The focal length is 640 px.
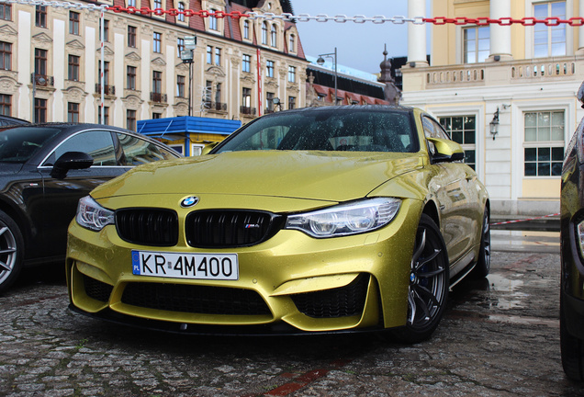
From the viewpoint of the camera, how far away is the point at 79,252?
336 cm

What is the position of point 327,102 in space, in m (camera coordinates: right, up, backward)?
(3.93, 10.66, -71.50)

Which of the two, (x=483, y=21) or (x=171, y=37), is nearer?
(x=483, y=21)

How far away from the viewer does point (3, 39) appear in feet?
131

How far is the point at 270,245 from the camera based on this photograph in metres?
2.87

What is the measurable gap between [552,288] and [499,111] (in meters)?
15.6

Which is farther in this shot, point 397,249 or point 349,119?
point 349,119

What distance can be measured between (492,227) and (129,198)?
38.1ft

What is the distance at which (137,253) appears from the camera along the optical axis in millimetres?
3045

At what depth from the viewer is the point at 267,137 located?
453 cm

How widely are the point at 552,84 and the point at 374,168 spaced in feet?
59.1

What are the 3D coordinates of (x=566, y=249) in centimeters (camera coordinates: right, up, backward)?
(103, -19, -242)

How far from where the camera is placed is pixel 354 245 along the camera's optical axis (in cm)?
288

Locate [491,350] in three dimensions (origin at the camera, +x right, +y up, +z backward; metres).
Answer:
(1.03, -0.78, -3.31)

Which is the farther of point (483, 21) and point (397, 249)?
point (483, 21)

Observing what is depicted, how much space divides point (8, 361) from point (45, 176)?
7.79ft

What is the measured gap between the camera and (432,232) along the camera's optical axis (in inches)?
135

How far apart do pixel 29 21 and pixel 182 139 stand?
80.4 ft

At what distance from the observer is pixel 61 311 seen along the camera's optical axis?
4168mm

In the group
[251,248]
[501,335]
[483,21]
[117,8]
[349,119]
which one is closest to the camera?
[251,248]

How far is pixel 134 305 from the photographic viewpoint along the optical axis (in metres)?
3.13

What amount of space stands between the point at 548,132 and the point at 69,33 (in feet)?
112

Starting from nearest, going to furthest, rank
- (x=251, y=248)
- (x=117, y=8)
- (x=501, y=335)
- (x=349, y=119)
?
(x=251, y=248) < (x=501, y=335) < (x=349, y=119) < (x=117, y=8)
